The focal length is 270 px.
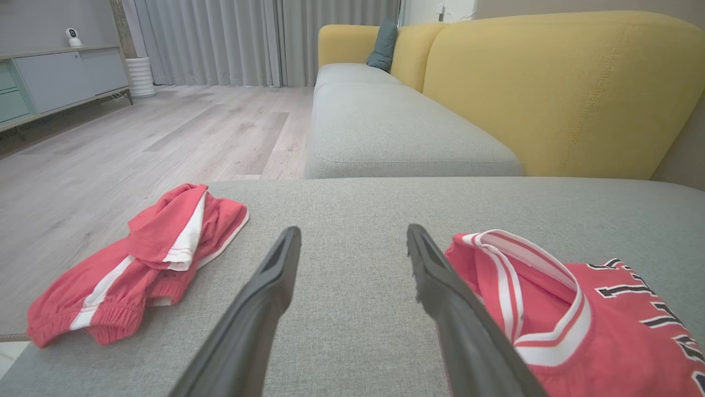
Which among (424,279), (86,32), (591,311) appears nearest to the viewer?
(424,279)

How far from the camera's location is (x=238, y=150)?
1560 mm

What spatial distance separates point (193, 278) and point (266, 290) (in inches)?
9.55

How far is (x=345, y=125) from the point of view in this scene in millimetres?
786

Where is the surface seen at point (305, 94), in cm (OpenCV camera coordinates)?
(-53.4, -134.2, 308.8)

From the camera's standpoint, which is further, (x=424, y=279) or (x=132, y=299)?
(x=132, y=299)

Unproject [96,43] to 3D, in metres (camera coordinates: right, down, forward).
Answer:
(-2.420, -1.583, 2.391)

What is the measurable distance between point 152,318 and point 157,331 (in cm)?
1.6

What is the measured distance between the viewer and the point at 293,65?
11.166 ft

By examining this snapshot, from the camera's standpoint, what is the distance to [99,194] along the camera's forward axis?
1.107 meters

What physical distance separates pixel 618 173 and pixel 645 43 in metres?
0.290

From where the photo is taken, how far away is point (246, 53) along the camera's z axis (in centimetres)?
324.8

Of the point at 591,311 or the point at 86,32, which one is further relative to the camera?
the point at 86,32

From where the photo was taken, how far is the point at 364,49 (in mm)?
2495

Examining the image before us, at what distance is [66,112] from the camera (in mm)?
2151

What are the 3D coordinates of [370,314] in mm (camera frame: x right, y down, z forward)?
(16, 92, 238)

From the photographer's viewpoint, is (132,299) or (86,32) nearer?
(132,299)

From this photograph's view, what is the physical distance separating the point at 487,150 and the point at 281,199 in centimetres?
56.2

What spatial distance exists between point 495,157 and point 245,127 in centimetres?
176.9

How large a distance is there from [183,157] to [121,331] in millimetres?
1491

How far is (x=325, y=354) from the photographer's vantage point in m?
0.209

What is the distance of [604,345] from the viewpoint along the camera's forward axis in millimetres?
172

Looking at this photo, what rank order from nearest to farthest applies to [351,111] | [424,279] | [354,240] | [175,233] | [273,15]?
[424,279]
[175,233]
[354,240]
[351,111]
[273,15]
